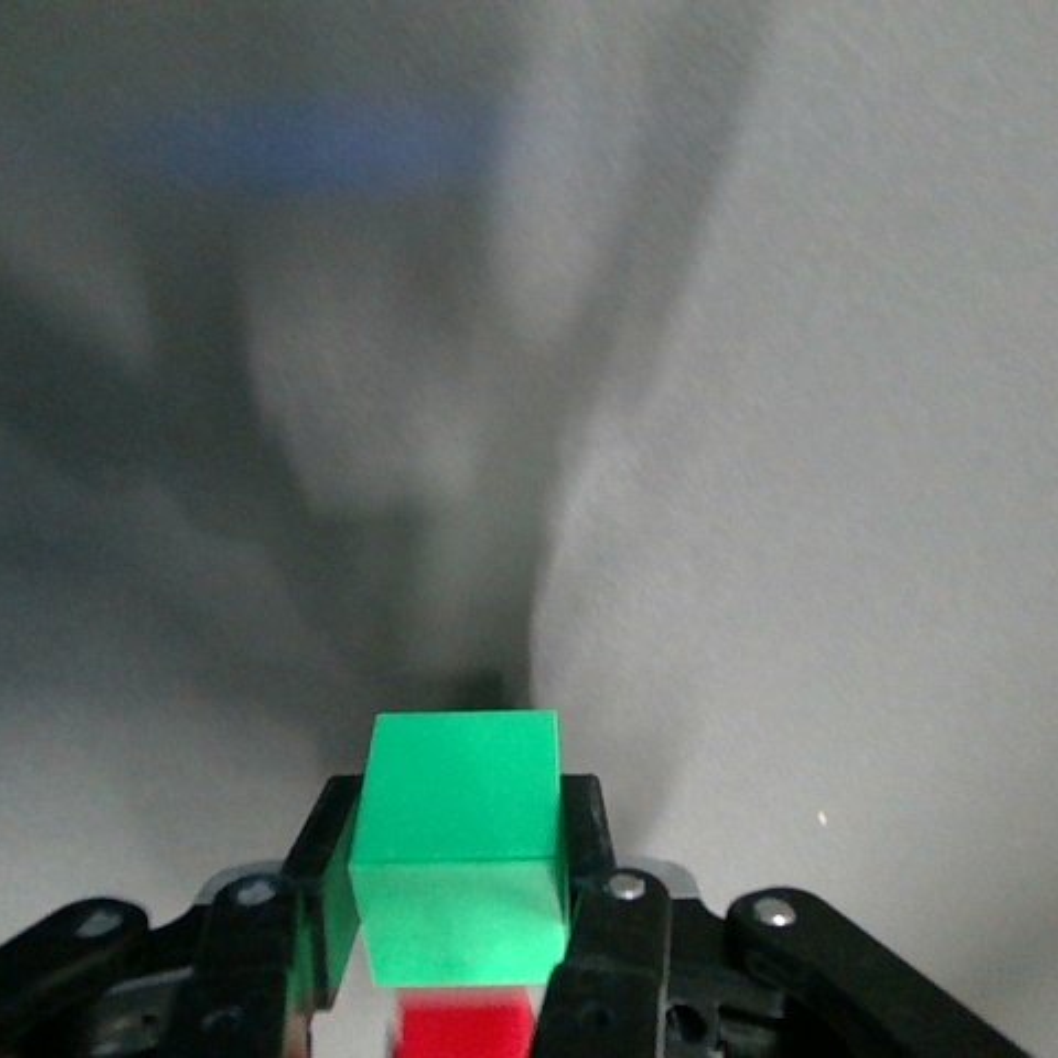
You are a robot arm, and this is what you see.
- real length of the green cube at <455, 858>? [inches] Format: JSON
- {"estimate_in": 1.8}
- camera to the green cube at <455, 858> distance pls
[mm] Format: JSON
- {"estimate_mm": 135}
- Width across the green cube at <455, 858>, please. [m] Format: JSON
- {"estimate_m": 0.033}
